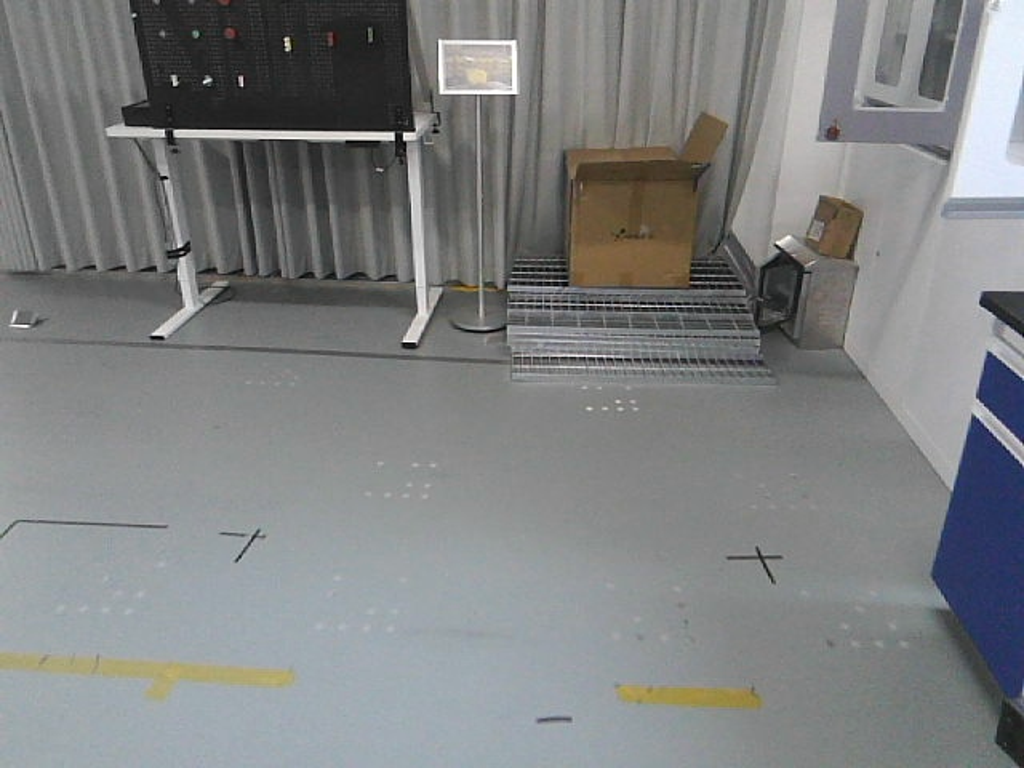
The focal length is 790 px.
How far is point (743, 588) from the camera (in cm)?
197.4
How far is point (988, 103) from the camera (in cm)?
143.6
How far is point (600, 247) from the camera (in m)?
3.13
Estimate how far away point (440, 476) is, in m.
2.35
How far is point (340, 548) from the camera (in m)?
2.10
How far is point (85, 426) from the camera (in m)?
2.70
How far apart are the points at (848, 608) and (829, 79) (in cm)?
151.8
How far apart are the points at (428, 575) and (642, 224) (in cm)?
168.9
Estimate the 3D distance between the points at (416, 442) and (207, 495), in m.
0.64
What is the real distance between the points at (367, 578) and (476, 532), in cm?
31.6
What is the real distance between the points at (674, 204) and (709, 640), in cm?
178.7
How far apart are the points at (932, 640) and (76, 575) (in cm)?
205.8
